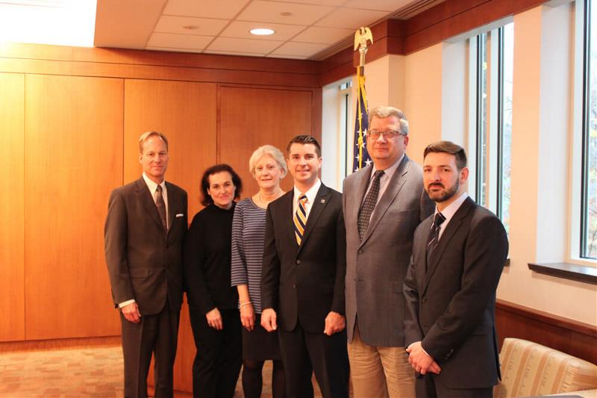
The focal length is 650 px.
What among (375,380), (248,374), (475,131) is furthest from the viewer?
(475,131)

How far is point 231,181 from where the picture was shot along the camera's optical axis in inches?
156

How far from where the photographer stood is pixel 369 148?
304 centimetres

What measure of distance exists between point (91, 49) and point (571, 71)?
4.73 m

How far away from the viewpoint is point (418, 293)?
2740 mm

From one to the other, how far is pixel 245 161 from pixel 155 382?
3720 millimetres

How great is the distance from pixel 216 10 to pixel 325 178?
9.79 ft

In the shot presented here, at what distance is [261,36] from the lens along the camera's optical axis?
6.24 m

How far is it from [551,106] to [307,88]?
3.86 m

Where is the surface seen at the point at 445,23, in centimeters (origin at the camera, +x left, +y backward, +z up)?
(-114, -501, 135)

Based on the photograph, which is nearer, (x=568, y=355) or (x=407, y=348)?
(x=407, y=348)

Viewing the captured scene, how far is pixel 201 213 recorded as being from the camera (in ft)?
13.0

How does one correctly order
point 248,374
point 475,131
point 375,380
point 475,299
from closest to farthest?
point 475,299, point 375,380, point 248,374, point 475,131

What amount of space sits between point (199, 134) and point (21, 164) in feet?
6.03

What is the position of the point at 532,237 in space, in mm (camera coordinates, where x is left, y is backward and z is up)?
(-1467, -4074, -243)

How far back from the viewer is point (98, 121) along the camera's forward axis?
6.77 meters

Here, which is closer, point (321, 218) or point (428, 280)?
point (428, 280)

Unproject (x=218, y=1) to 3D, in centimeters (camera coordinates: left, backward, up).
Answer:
(62, -502, 152)

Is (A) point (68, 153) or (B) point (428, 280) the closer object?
(B) point (428, 280)

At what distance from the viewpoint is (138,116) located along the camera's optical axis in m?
6.90

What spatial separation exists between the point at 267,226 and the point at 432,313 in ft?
3.76

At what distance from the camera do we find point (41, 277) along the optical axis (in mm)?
6594

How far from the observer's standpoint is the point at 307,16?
5.41 metres
